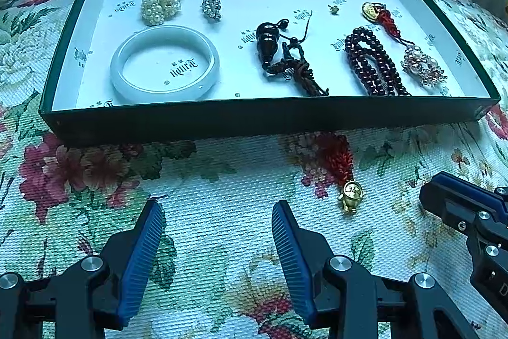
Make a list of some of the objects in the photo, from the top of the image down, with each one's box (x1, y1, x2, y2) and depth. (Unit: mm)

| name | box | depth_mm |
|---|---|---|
| black pendant necklace | [255, 14, 329, 96] | 179 |
| pale jade bangle | [110, 25, 219, 104] | 190 |
| dark bead bracelet | [345, 27, 410, 96] | 205 |
| red tassel gold charm | [320, 134, 366, 215] | 153 |

